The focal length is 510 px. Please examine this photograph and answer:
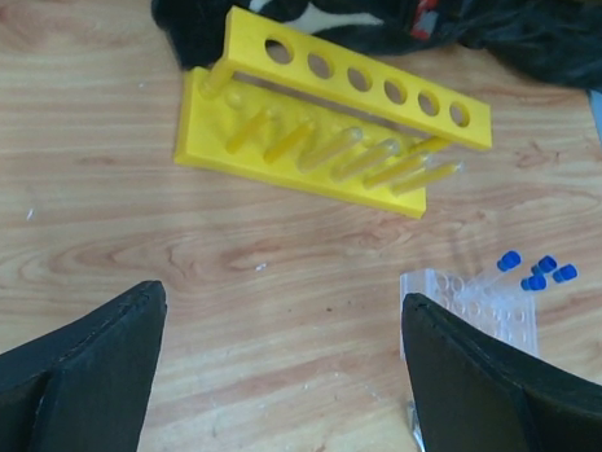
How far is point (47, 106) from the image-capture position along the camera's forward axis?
0.338 m

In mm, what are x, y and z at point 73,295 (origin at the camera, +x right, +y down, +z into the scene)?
(-147, 45, 320)

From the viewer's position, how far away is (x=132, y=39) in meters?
0.380

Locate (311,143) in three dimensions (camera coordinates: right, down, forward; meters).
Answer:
(0.008, -0.069, 0.424)

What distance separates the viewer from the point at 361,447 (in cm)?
39.9

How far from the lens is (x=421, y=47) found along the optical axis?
469 millimetres

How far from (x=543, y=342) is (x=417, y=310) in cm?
46.9

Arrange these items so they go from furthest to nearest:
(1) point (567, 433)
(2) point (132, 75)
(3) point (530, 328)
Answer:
1. (3) point (530, 328)
2. (2) point (132, 75)
3. (1) point (567, 433)

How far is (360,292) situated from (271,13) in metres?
0.242

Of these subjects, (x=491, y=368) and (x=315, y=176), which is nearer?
(x=491, y=368)

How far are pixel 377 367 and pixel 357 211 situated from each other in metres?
0.134

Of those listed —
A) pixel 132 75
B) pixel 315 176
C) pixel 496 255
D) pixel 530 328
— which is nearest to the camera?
pixel 132 75

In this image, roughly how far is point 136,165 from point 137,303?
10.17 inches

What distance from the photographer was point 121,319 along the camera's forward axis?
110 millimetres

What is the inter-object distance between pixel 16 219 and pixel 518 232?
47.9 centimetres

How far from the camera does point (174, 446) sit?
0.329 meters

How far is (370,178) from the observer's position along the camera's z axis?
0.438 meters

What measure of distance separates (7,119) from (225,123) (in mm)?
149

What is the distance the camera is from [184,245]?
36.5 cm

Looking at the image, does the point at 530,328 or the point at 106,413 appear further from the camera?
the point at 530,328

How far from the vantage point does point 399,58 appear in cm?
52.0

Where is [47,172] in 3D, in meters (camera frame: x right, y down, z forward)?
(-0.168, -0.035, 0.329)

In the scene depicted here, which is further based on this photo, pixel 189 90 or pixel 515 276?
pixel 515 276
